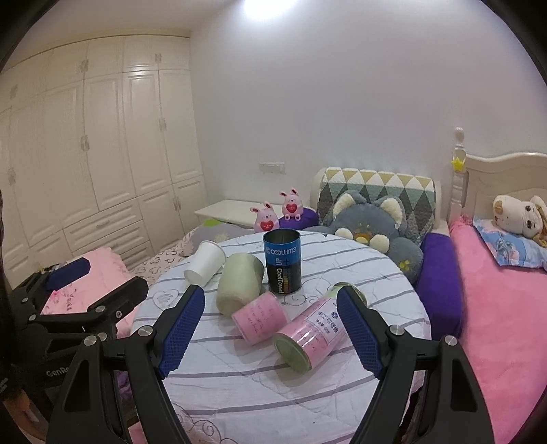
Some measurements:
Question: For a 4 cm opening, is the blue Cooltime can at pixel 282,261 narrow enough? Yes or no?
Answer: no

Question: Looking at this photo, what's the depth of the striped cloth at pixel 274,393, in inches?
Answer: around 8.1 in

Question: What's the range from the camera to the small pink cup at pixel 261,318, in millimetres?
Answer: around 275 mm

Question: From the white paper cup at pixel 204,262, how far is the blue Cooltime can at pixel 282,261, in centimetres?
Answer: around 17.4 cm

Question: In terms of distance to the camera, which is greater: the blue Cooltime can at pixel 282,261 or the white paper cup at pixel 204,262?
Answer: the white paper cup

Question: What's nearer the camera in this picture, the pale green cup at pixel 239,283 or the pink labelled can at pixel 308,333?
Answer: the pink labelled can

